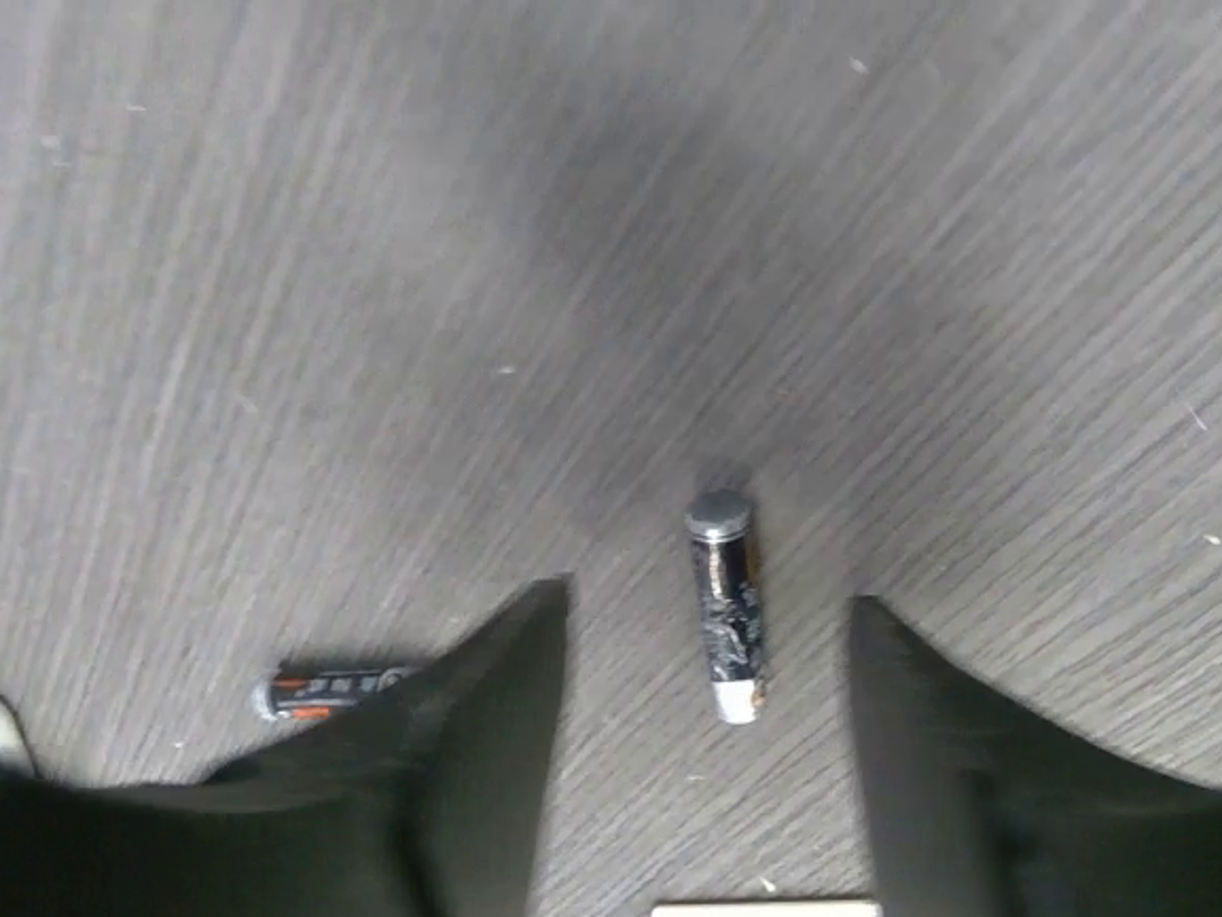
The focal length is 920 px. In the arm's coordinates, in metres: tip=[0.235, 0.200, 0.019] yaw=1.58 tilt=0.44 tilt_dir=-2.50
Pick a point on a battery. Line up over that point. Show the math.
Battery: at (721, 517)
Spot straight below the gripper: (711, 600)
Offset right in the image ~ 0.001 m
Offset up in the image ~ 0.015 m
Image right, in the arm's axes = (cos(yaw), sin(yaw)) = (cos(1.58), sin(1.58)) = (-0.009, 1.000)
Image up, in the arm's axes = (-sin(yaw), cos(yaw)) = (-1.000, -0.009)
Move = offset right * image right + offset up * image up = 0.001 * (-0.009, 1.000) + 0.015 * (-1.000, -0.009) = (-0.015, 0.001) m
Target = tip + move = (0.235, 0.200) + (-0.015, 0.001) = (0.220, 0.201) m
Length of the move = sqrt((-0.015)**2 + 0.001**2) = 0.015 m
Lined up before moving (within 0.02 m)? 0.015 < 0.02, so yes
